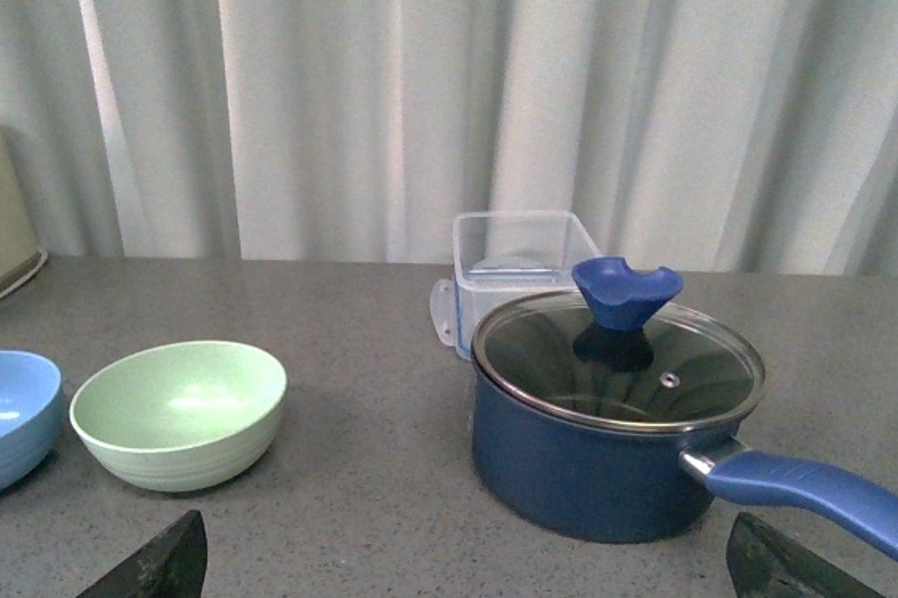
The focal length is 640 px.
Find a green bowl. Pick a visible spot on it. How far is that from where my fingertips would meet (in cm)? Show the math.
Where the fingertips would meet: pixel (452, 528), depth ≈ 10.0 cm
Green bowl: pixel (182, 412), depth ≈ 46.3 cm
Forward = object depth - fingertip depth = 46.3 - 10.0 = 36.3 cm
Right of the fingertips ≈ -16.9 cm
Down from the fingertips ≈ -0.3 cm
Distance = √(forward² + right² + down²) = √(36.3² + (-16.9)² + (-0.3)²) = 40.0 cm
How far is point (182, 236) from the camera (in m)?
0.78
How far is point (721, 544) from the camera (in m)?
0.36
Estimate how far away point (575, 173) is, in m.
0.69
